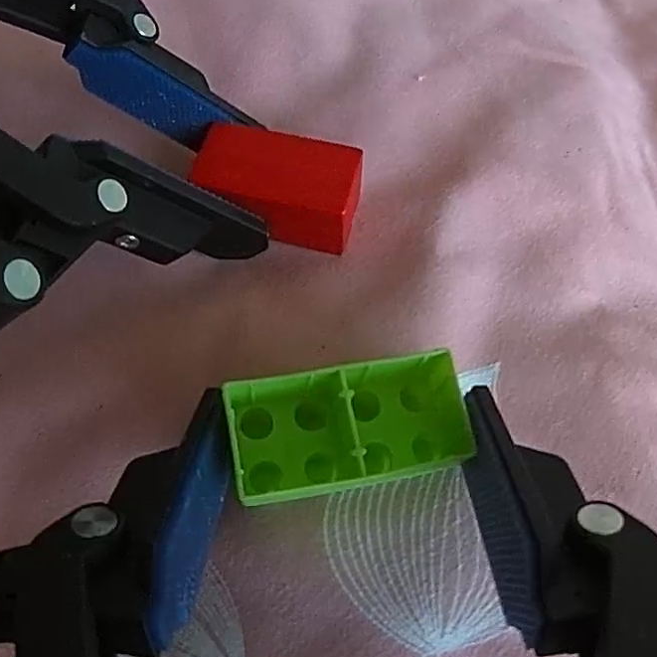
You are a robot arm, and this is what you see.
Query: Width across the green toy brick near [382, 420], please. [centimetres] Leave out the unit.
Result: 2.1
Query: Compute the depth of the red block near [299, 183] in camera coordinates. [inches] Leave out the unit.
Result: 5.5
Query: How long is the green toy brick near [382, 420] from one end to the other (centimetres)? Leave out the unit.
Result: 4.3
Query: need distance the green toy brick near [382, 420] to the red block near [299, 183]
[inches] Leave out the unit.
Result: 2.4
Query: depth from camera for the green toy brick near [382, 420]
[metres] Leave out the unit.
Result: 0.108
